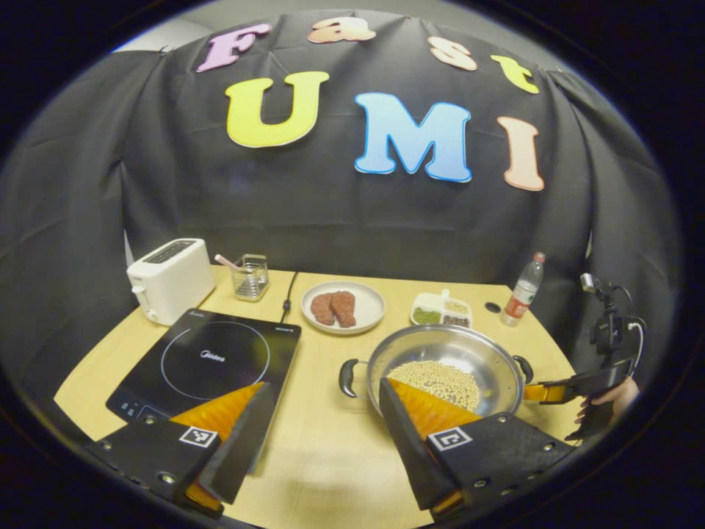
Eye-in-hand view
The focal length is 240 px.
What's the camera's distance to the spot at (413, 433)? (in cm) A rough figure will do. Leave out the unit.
8
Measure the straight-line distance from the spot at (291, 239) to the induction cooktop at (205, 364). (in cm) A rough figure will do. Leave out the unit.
53
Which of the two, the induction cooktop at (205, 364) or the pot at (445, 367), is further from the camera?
pot
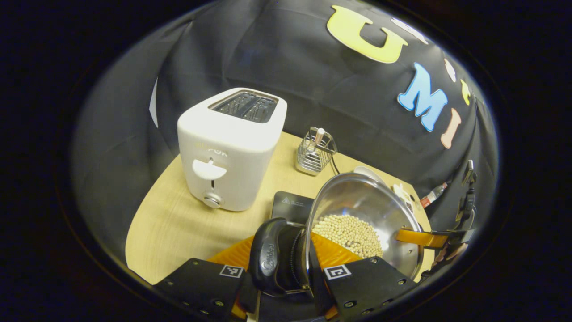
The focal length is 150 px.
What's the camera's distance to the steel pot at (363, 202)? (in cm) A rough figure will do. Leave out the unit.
24
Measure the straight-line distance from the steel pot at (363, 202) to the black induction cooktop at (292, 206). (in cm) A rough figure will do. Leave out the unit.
14
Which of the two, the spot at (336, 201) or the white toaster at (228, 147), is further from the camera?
spot at (336, 201)
